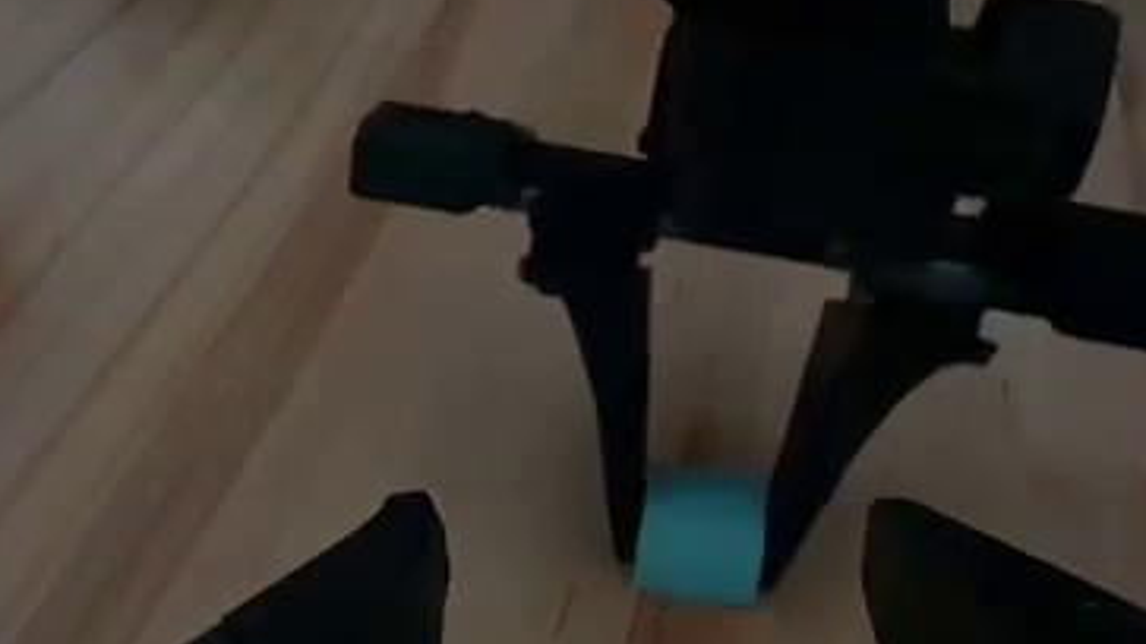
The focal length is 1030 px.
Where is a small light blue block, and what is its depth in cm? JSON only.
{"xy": [702, 550], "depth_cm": 24.1}
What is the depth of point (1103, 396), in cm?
30.0
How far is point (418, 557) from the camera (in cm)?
8.9
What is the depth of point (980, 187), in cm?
16.9
